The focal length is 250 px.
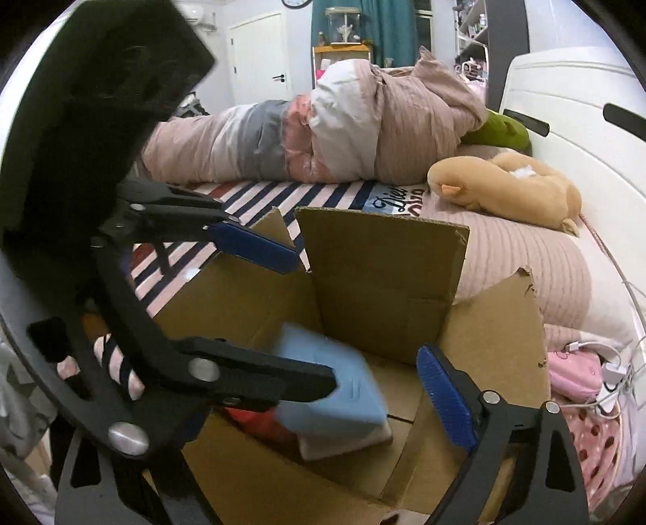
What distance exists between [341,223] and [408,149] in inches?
18.44

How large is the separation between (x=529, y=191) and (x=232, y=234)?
45.2 centimetres

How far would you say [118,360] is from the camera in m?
0.27

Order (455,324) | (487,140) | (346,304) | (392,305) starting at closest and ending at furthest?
(455,324) < (392,305) < (346,304) < (487,140)

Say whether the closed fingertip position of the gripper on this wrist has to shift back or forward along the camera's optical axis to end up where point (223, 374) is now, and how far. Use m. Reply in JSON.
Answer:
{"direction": "back", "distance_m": 0.068}

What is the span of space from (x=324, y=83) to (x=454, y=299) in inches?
23.38

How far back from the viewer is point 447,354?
5.40 inches

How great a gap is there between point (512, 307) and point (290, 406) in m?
0.15

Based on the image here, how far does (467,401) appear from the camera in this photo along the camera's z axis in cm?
6.9

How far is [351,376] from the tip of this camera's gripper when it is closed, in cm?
8.0

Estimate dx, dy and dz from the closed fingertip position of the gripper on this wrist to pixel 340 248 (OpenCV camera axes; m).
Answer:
(0.013, -0.058, 0.065)

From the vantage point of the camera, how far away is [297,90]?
97.36 inches

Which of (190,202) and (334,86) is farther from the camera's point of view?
(334,86)

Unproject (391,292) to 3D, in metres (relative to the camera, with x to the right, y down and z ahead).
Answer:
(0.056, 0.014, 0.198)

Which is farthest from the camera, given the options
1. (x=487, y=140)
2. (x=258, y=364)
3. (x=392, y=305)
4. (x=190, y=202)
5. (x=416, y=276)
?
(x=487, y=140)

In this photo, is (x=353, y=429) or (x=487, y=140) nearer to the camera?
(x=353, y=429)

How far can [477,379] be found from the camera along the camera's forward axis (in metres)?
0.10

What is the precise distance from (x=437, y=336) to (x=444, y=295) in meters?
0.05

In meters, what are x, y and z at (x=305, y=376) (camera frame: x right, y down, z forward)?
(-0.006, 0.033, 0.077)

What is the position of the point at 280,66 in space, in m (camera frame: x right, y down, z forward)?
(-0.534, -2.642, 2.268)

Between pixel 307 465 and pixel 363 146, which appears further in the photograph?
pixel 363 146

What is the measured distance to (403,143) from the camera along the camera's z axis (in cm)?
50.6

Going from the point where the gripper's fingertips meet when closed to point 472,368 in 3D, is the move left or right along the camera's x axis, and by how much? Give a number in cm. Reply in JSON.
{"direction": "right", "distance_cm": 8.0}

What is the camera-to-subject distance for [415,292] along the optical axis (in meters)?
0.19

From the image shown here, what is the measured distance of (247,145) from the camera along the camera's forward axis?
1.982ft

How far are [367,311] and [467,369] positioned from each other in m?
0.12

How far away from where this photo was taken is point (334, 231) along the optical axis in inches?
7.28
